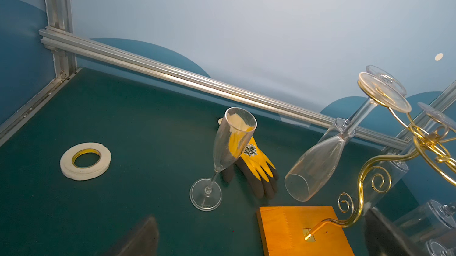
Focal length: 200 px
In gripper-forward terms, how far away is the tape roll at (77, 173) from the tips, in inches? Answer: The tape roll at (77, 173) is 8 in ahead.
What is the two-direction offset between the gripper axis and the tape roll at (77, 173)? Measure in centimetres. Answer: It's 31 cm to the left and 17 cm down.
